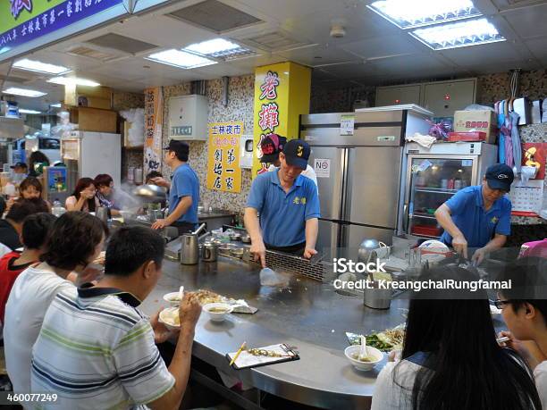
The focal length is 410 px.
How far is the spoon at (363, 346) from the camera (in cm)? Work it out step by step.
Edges: (363, 335), (363, 360)
Physical size across the line of sight ~ 9.0 cm
Size in pixels = 360 - 335 = 25 px
Depth = focal length * physical size / size in pixels = 410 * 9.0 / 25 = 147.6 cm
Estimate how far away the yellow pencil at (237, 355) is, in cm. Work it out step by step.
Edges: (245, 342), (229, 365)
Physical size across the line of sight ~ 10.6 cm
Size in pixels = sqrt((245 - 229)**2 + (365 - 342)**2) = 28 px
Depth = focal length * physical size / size in pixels = 410 * 10.6 / 28 = 155.2 cm
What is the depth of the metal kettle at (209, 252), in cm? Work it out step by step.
Edges: (210, 242), (210, 262)
Physical size across the line of sight ~ 14.1 cm
Size in pixels = 262 - 242 = 20 px
Depth = focal length * physical size / size in pixels = 410 * 14.1 / 20 = 289.1 cm
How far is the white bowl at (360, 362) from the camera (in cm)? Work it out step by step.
Edges: (344, 353), (384, 357)
Physical size across the line of sight ~ 14.7 cm
Size in pixels = sqrt((384 - 344)**2 + (357 - 353)**2) = 40 px
Depth = focal length * physical size / size in pixels = 410 * 14.7 / 40 = 150.7 cm
